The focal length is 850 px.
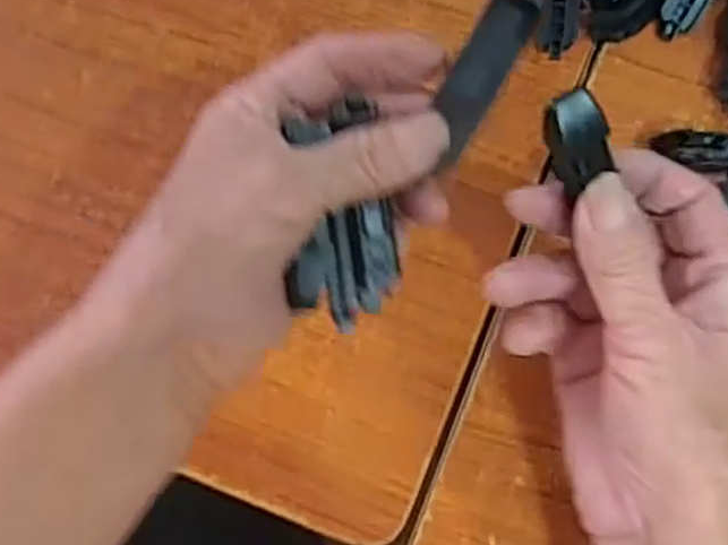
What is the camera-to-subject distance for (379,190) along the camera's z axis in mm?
271

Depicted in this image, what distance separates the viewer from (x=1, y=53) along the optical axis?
1.351 feet

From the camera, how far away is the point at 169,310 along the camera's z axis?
0.841 feet

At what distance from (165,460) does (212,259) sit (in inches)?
2.81

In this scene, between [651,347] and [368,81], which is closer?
[651,347]

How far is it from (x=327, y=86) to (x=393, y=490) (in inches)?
6.53

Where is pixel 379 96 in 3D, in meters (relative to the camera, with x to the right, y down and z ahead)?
(0.006, -0.059, 0.287)

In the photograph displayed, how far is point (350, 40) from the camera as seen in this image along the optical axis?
28.7 cm

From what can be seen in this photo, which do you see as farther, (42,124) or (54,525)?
(42,124)

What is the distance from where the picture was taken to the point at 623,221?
0.258 meters

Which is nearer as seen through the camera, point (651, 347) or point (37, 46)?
point (651, 347)

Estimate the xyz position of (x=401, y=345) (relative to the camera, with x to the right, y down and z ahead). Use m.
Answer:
(0.016, 0.031, 0.366)

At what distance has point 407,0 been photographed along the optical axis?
39.6cm

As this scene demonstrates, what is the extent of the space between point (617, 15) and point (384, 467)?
0.726 feet

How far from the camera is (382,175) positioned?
0.270m

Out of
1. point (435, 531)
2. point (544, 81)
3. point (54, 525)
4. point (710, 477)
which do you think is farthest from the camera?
point (544, 81)

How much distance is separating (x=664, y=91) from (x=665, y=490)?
205 millimetres

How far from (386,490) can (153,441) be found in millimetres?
113

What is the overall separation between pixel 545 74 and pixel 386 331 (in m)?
0.139

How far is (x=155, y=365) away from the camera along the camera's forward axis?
0.858 ft

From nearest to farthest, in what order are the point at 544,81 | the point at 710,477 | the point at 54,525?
the point at 710,477
the point at 54,525
the point at 544,81

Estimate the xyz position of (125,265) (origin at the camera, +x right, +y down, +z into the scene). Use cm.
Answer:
(-7.1, -0.2, 26.3)

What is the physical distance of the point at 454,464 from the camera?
0.349 meters
